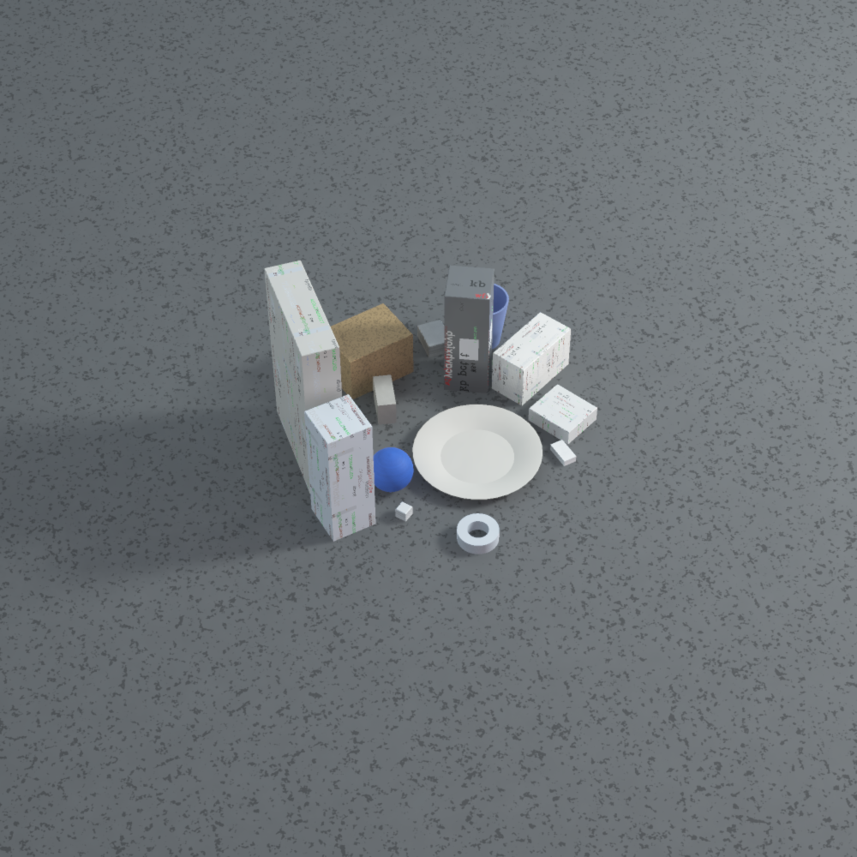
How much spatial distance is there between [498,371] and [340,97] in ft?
2.699

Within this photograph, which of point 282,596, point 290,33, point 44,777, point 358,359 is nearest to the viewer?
point 44,777

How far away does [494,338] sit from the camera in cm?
293.5

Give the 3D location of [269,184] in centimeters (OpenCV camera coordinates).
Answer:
(-28.1, -43.0, 324.7)

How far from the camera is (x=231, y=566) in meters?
2.647

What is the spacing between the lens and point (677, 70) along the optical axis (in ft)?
11.413

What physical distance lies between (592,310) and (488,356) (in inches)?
10.74

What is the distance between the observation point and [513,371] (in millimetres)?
2829

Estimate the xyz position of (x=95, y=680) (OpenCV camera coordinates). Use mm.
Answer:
(-454, 344, 2508)

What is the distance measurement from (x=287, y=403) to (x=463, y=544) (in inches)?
13.43

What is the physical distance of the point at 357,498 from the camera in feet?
8.658

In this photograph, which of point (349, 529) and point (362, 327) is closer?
point (349, 529)

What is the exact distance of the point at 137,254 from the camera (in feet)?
10.229

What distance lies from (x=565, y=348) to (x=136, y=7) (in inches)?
50.90

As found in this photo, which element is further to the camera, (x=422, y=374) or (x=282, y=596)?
(x=422, y=374)

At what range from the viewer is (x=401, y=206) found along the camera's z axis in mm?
3203

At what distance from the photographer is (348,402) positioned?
8.470 feet
